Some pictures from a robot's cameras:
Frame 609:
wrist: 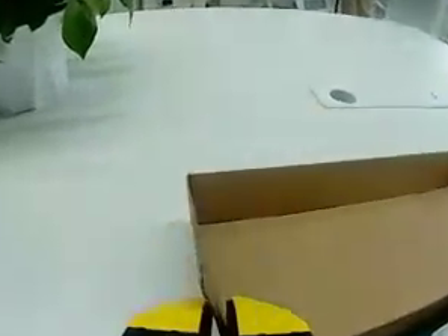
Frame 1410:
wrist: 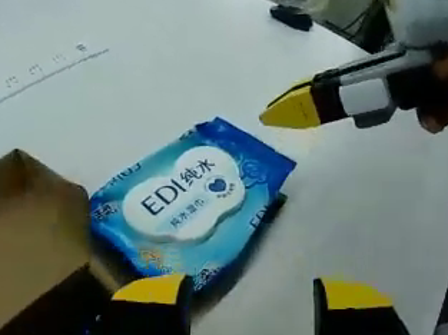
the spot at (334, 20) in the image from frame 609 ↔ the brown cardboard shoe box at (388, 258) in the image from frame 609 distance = 86.5 cm
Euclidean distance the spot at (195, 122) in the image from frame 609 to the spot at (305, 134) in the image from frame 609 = 13.2 cm
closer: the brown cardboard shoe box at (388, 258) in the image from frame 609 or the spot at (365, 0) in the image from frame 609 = the brown cardboard shoe box at (388, 258) in the image from frame 609
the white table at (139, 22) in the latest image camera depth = 49.4 cm
